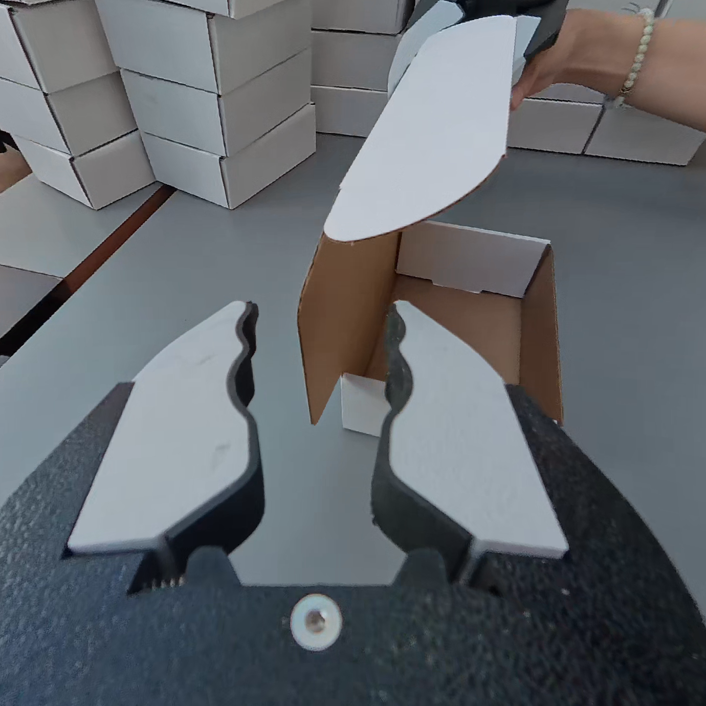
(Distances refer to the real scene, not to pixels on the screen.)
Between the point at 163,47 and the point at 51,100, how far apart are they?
0.11m

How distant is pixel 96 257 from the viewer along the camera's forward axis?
0.35 m

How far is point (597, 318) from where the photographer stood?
1.072 ft

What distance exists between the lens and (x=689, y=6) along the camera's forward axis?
378 millimetres

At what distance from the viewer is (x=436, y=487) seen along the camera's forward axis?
7.1 cm

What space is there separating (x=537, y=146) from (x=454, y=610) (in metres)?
0.56

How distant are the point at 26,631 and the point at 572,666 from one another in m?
0.07

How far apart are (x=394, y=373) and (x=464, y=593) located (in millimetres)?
53

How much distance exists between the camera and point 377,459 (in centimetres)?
7.9

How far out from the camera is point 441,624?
0.05 meters

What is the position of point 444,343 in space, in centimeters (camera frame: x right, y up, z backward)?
(2.2, 0.3, -10.7)

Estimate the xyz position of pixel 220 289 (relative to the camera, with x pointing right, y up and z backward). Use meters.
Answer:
(-0.110, 0.052, -0.327)

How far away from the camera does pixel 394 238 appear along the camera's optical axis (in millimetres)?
298

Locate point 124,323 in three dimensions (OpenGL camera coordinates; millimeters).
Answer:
(-175, 23, -299)

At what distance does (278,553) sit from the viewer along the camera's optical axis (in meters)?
0.21

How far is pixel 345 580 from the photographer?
204 mm
